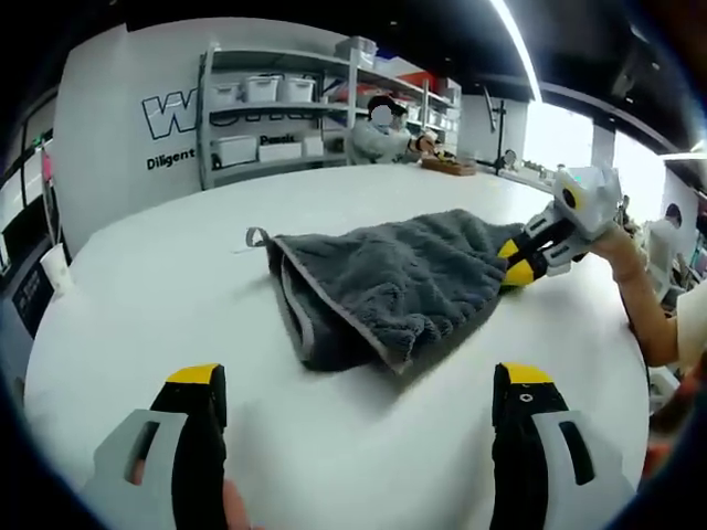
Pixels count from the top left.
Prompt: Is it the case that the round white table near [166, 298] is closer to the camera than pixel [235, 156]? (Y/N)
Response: Y

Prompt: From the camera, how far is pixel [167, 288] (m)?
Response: 0.220 m

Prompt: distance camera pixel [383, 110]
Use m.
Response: 1.403 m

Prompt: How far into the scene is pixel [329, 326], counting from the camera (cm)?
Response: 17.1 cm

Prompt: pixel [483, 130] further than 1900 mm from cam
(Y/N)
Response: Y

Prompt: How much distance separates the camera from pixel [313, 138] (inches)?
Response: 89.4 in

